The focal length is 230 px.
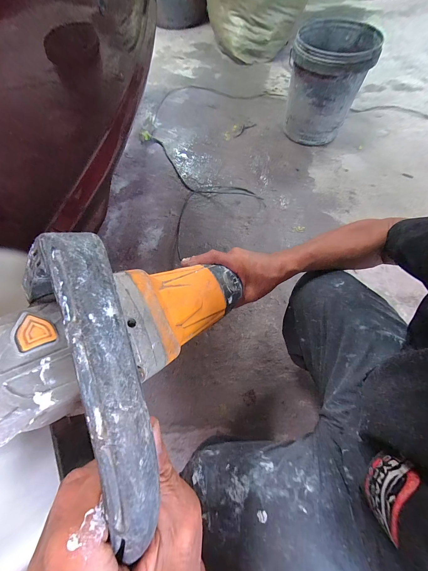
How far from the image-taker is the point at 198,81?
1.24m

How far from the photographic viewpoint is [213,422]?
0.61 meters

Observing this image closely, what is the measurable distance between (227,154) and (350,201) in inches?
21.76

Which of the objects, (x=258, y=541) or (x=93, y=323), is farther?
(x=258, y=541)

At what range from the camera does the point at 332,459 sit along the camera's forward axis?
0.33 m

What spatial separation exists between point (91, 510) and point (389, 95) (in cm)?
179.8

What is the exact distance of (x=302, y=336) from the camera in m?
0.41

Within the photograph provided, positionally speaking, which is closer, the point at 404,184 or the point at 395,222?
the point at 395,222

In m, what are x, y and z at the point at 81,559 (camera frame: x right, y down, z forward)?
(-0.049, 0.101, 0.085)

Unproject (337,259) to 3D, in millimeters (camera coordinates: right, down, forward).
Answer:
(201, -43, 378)

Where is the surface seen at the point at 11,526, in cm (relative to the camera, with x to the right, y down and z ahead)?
(-14.2, 16.8, 16.2)

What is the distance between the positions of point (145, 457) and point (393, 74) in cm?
200.9

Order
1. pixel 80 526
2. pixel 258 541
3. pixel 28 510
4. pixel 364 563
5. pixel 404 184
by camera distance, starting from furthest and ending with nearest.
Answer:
pixel 404 184, pixel 364 563, pixel 258 541, pixel 28 510, pixel 80 526

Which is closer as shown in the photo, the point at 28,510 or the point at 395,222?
the point at 28,510

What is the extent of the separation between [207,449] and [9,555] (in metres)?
0.18

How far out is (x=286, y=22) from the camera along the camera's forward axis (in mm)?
1272

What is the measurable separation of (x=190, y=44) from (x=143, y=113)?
665mm

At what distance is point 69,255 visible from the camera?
93 millimetres

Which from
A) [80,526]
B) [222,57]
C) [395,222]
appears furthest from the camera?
[222,57]

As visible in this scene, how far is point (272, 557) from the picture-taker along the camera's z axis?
0.22 m

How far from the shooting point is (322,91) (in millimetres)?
850

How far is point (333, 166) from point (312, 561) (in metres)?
1.14

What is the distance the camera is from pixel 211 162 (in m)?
1.01
